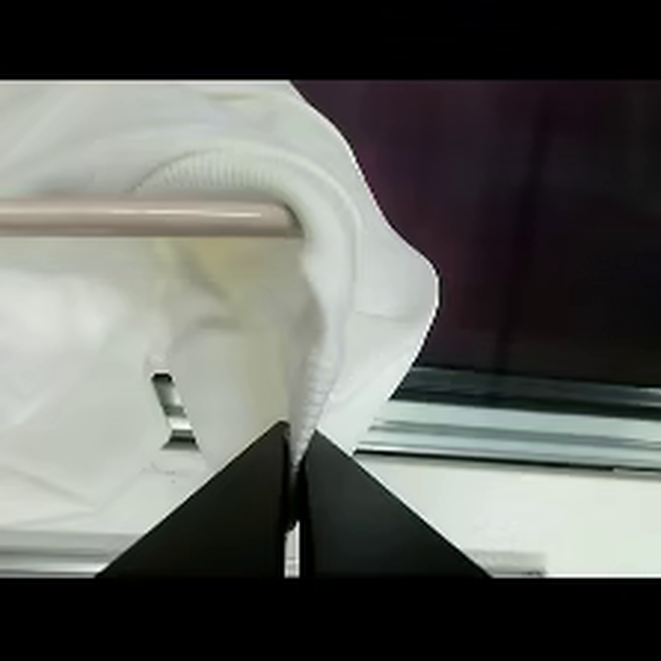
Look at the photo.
- What distance separates pixel 579,336 from the camera? Give it in centimetres. Tell me briefly.
- About 51.2 cm from the camera.
- At what distance from the camera does pixel 463,105 appear? Give it in centimetres. Answer in a sentence.
- I'd say 46.4 cm.
- how far away is pixel 564,374 from the camera in this shot
Give it in centimetres. Tell me briefly.
- Estimated at 51.5 cm.
- What depth would a depth sensor at the camera report for pixel 588,395? Give it in centimetres. Answer in a sentence.
- That's 52.1 cm.
- Pixel 579,336 from pixel 564,374, distance? Give it in centimetres. Answer in a sentence.
- They're about 3.0 cm apart.
- What's the z-distance of pixel 410,131 from the camera? Give it in centimetres. Answer in a sentence.
- It's about 46.0 cm away.
